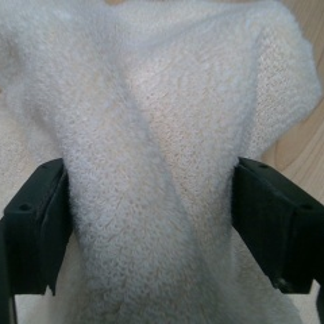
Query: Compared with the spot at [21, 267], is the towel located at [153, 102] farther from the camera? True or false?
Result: true
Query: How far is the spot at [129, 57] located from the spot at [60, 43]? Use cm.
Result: 3 cm
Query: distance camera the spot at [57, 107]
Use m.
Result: 0.09 m
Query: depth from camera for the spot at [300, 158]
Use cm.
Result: 20 cm
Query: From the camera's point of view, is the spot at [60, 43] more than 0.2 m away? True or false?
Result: false
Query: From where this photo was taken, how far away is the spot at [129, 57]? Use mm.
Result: 110 mm
